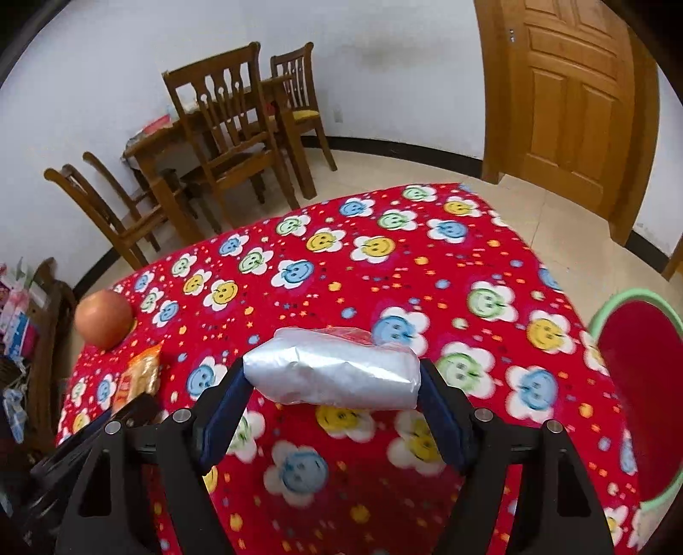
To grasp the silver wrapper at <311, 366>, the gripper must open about 2.8 cm.
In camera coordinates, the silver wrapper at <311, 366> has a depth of 9.6 cm.
